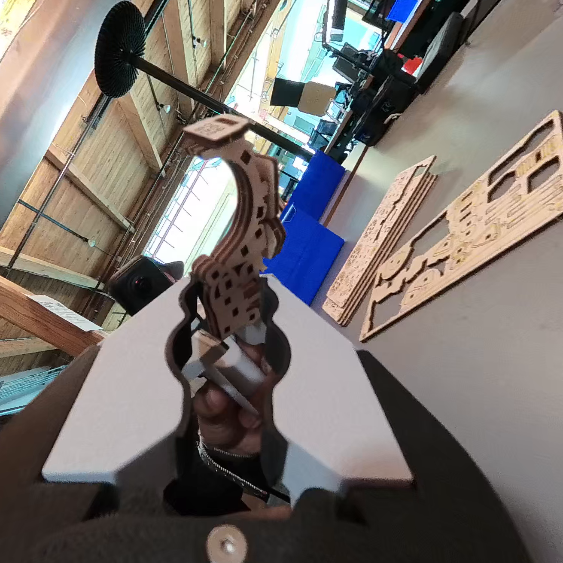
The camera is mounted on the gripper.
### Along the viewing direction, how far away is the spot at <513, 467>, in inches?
Around 5.1 in

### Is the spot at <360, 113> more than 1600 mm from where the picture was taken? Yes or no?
No

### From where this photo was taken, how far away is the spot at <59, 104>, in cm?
Around 223.3 cm

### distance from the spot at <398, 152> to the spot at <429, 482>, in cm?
Around 56.7 cm

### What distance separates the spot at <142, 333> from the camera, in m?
Around 0.093 m

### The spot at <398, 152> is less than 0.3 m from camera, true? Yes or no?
No

